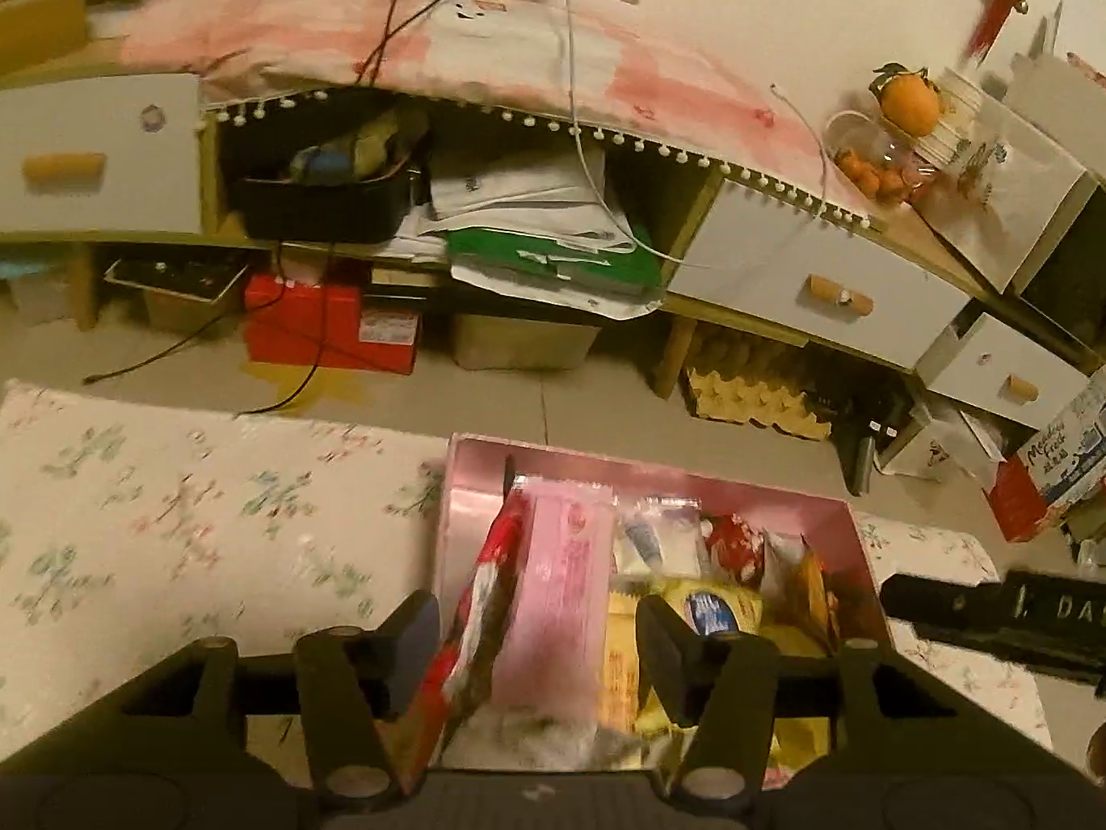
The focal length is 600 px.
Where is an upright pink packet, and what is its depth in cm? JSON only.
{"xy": [564, 603], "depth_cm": 22.0}
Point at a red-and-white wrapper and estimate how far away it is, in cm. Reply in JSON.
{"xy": [498, 545], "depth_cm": 24.5}
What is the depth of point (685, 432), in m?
0.888
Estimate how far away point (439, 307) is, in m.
0.692
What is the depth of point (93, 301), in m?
0.658
